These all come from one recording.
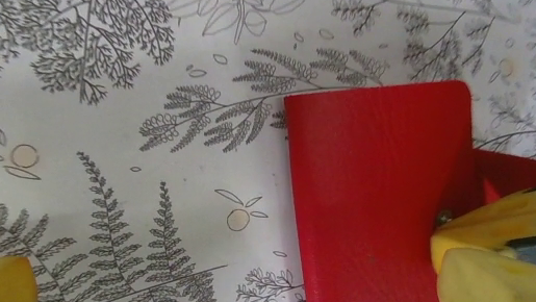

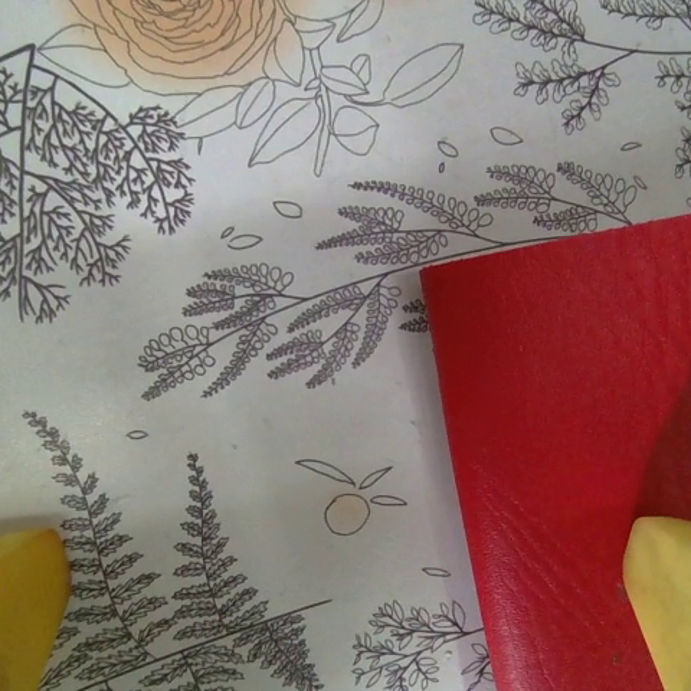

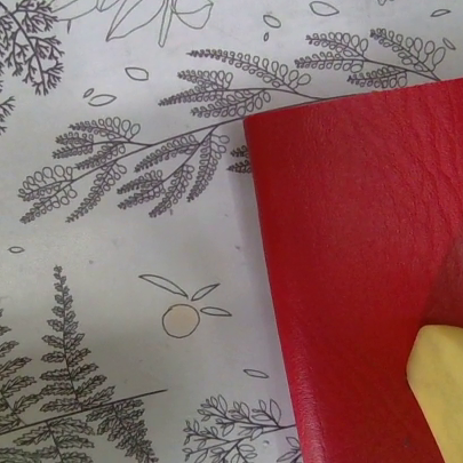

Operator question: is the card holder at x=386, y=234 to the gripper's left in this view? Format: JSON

{"answer": false}

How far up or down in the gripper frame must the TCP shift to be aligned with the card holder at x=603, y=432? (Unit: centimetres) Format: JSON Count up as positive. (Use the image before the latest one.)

{"up_cm": 1.4}

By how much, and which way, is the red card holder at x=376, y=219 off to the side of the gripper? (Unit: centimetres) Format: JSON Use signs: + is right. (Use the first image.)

{"right_cm": 5.3}

